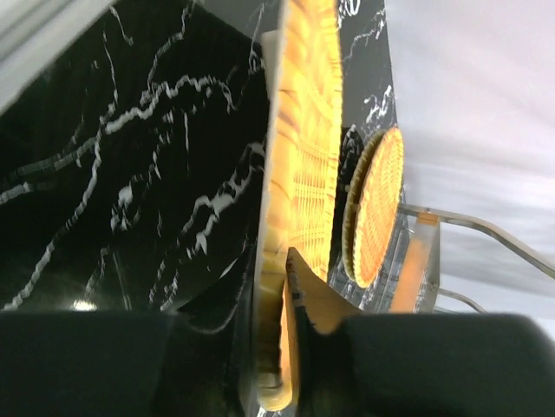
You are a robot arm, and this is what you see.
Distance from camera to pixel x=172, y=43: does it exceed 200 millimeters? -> no
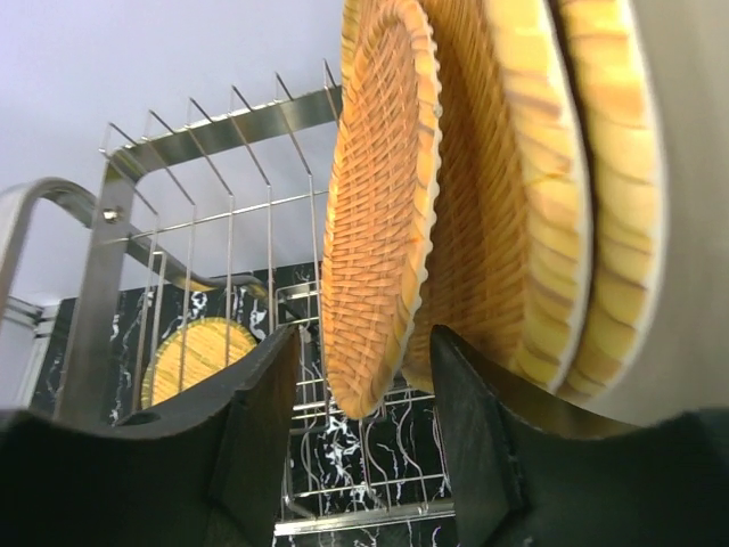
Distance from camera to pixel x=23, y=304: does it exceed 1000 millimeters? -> no
